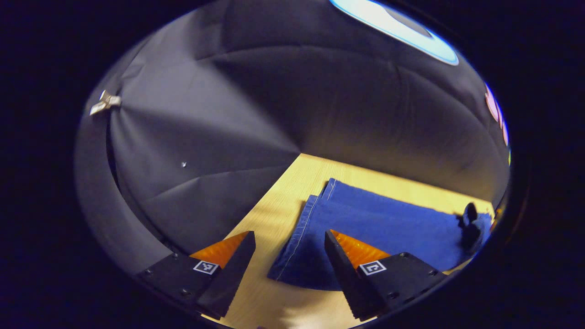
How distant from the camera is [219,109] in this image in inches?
10.90

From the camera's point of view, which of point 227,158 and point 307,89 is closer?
point 307,89

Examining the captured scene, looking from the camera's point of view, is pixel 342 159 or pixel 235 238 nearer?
pixel 235 238

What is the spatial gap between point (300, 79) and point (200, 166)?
0.325 metres

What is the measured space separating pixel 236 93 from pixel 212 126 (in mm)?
101

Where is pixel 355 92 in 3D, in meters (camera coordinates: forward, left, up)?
(0.219, -0.117, 0.157)

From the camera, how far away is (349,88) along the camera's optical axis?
21.8cm

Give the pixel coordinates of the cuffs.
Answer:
(315, 205)

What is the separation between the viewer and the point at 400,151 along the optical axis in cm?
26.6

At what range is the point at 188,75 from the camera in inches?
8.16

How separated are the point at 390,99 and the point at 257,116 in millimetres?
285

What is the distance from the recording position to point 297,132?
0.336 m

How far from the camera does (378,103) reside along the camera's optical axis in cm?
21.7

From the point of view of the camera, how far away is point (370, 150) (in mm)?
300

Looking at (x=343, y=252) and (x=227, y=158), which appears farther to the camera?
(x=227, y=158)

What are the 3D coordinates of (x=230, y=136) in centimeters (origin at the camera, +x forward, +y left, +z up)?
(31.6, 14.4, 8.1)

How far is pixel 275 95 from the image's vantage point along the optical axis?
0.903 feet

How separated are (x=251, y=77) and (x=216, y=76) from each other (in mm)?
85
